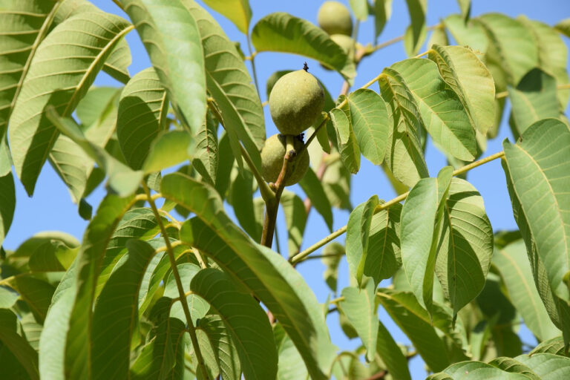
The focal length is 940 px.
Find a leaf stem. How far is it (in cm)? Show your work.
Pixel: (382, 207)
Opposite edges: (290, 259), (501, 151)
Size in pixels = √((501 − 290)² + (259 − 151)²) = 237 px
Actual size ≈ 17.6 cm
Distance from the camera = focal length × actual size ÷ size in pixels = 940 × 17.6 ÷ 237 = 69.8 cm
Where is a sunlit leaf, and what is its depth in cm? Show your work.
Pixel: (59, 84)
Opposite edges: (15, 171), (100, 12)
Size in pixels = √((100 − 15)² + (171 − 12)²) = 180 px
Actual size ≈ 11.8 cm
Distance from the camera = focal length × actual size ÷ size in pixels = 940 × 11.8 ÷ 180 = 61.6 cm
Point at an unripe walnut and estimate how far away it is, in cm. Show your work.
Pixel: (296, 102)
Opposite edges: (286, 133), (306, 71)
Size in pixels = √((306 − 286)² + (133 − 71)²) = 65 px
Actual size ≈ 4.7 cm
Distance from the camera = focal length × actual size ÷ size in pixels = 940 × 4.7 ÷ 65 = 68.0 cm
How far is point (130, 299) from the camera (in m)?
0.565
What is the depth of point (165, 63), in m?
0.535
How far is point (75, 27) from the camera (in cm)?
61.8
